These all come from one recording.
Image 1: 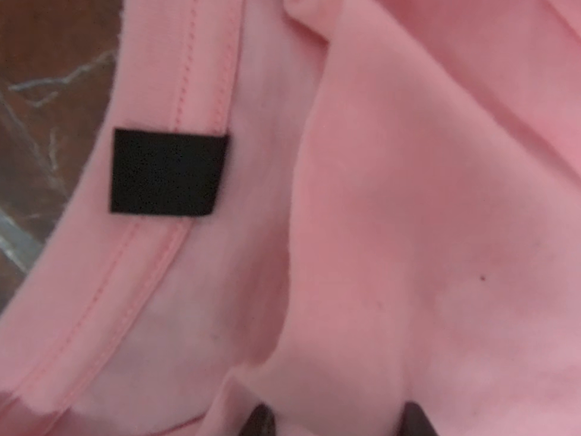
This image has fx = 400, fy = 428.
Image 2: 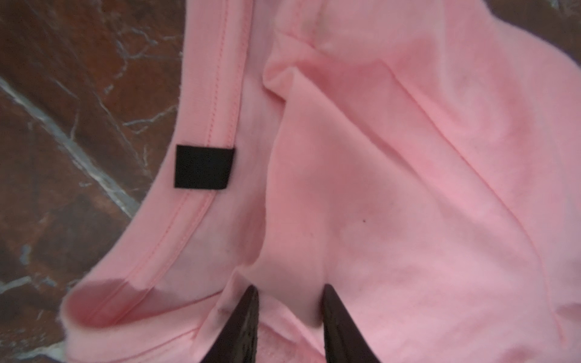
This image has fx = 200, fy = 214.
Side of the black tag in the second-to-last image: left.
